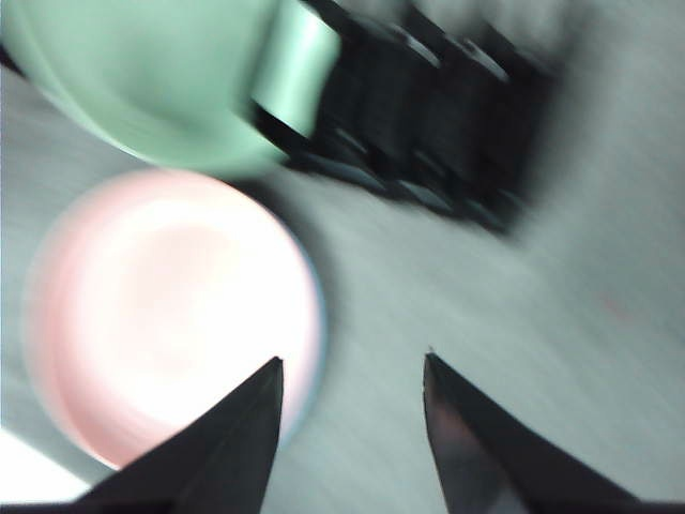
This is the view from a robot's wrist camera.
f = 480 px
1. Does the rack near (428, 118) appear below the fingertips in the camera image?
no
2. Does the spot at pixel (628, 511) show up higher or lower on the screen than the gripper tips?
lower
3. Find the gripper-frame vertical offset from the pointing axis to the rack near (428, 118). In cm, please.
up 4.2
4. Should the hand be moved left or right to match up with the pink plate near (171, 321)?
left
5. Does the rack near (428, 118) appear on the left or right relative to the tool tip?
right
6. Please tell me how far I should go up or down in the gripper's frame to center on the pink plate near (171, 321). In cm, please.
down 10.2
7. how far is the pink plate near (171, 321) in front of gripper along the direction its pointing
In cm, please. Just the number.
21.0
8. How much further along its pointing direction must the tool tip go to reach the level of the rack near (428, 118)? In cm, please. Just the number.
22.3
